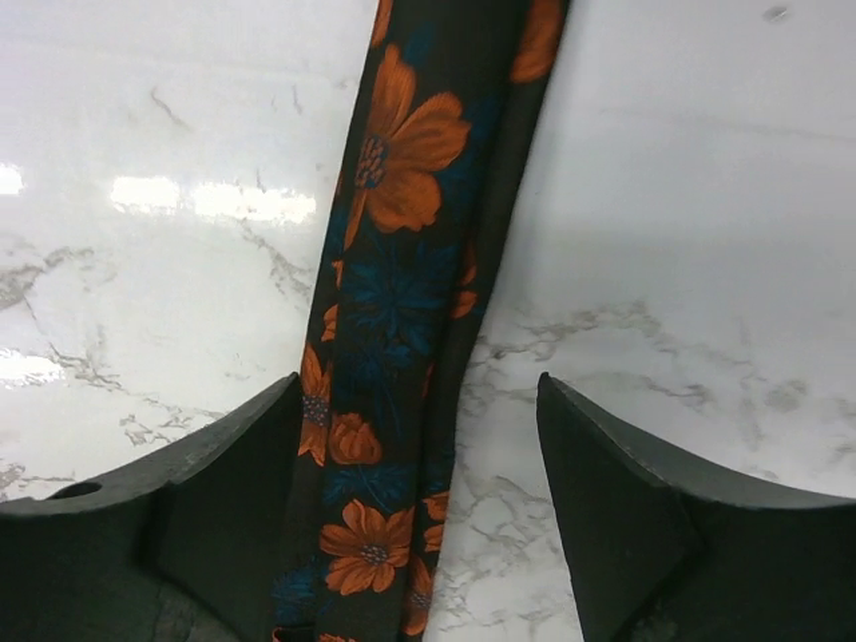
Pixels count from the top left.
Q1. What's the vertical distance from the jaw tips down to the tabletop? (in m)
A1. 0.023

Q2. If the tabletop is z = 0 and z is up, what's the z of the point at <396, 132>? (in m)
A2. 0.015

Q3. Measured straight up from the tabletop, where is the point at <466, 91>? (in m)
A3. 0.016

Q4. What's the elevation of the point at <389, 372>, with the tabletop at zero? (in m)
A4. 0.017

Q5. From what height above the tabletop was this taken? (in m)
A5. 0.154

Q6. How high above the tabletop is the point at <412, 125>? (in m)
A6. 0.016

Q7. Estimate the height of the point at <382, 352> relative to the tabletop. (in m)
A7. 0.016

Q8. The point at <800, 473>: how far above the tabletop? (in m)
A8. 0.000

